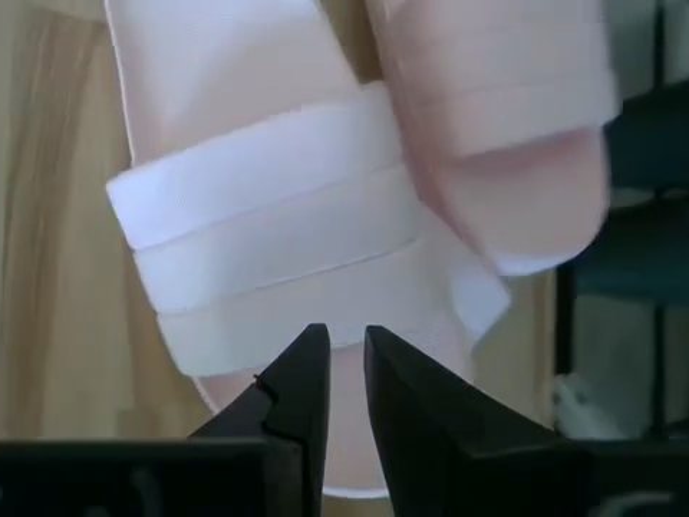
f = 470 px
(1) Give me the depth of the point at (83,428). (in m) Reply in plain English.
Solution: In camera coordinates, the point at (83,428) has a depth of 0.185 meters.
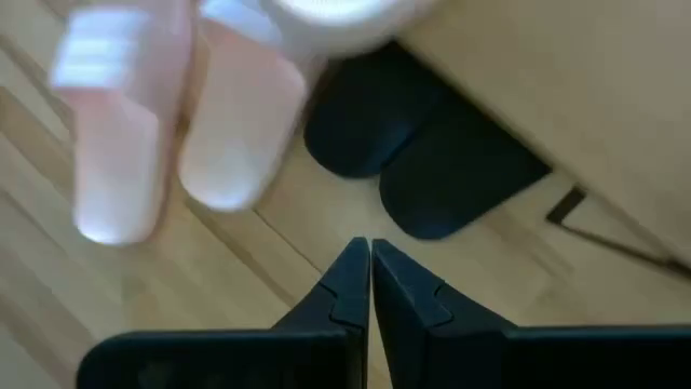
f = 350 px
(2) Give me the depth of the point at (83,70). (in m) Reply in plain English.
Solution: In camera coordinates, the point at (83,70) has a depth of 0.277 meters.
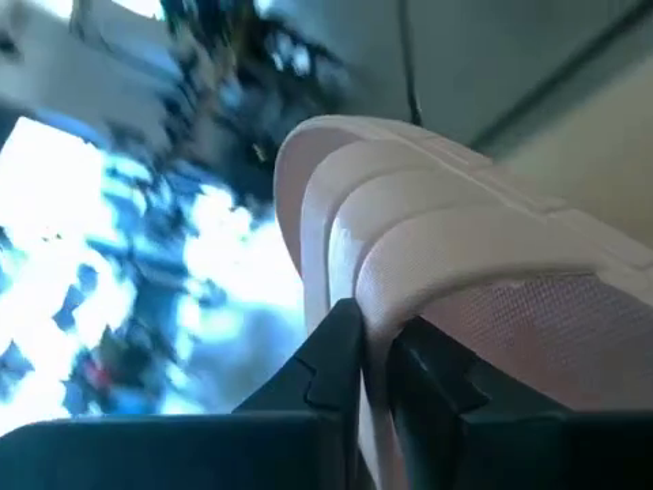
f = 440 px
(3) Give me the depth of the point at (112,168). (in m) Reply in plain English.
Solution: In camera coordinates, the point at (112,168) has a depth of 3.484 meters.
